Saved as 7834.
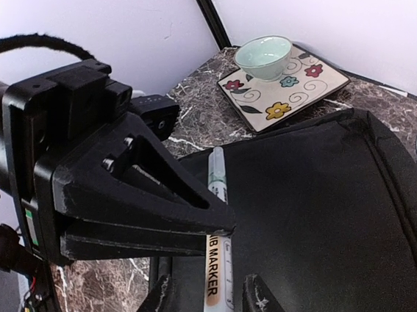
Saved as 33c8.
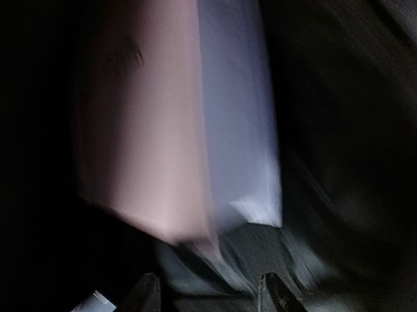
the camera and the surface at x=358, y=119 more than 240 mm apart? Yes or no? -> No.
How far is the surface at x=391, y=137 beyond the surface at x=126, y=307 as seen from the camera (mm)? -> 68 mm.
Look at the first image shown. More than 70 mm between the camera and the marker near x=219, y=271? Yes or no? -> Yes.
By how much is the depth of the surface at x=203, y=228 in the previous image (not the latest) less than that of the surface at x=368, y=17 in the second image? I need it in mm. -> 23 mm.
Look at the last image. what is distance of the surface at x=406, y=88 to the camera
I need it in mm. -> 123 mm.
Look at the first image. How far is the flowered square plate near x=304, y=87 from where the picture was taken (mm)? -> 440 mm.
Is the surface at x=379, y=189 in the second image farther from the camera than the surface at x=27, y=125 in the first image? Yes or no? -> Yes.
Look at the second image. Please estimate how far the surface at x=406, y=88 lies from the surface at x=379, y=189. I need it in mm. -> 70 mm.
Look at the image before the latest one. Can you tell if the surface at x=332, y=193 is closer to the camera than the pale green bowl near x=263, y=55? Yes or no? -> Yes.
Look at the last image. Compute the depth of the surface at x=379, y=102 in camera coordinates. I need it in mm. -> 136 mm.
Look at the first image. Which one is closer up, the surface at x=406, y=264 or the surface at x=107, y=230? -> The surface at x=107, y=230.
